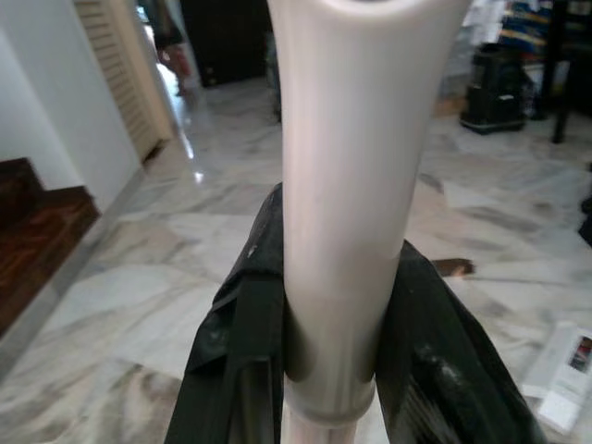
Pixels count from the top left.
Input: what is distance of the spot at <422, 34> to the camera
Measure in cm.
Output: 6.1 cm
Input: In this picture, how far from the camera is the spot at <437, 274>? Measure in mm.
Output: 76 mm
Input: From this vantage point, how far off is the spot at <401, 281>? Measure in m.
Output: 0.074 m
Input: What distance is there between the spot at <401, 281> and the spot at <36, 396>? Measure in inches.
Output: 51.4 in
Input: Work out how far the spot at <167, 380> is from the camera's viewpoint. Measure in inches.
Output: 39.9 in
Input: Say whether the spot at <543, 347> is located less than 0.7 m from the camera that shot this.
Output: no
